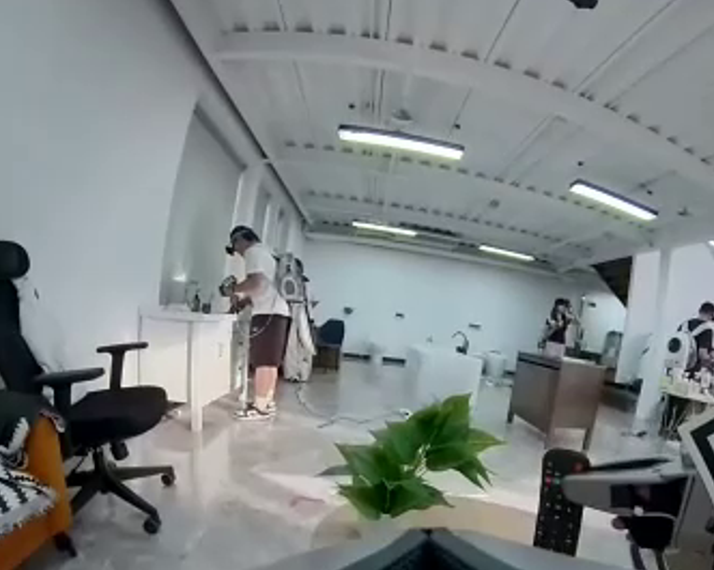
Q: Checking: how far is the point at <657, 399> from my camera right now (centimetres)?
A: 306.1
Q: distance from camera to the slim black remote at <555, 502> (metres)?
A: 0.218
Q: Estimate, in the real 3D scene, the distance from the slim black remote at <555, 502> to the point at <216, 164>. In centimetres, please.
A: 387.5
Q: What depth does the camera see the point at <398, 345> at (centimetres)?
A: 517.5
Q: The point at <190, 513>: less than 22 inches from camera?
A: No.
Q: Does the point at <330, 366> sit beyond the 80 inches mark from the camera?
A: Yes.
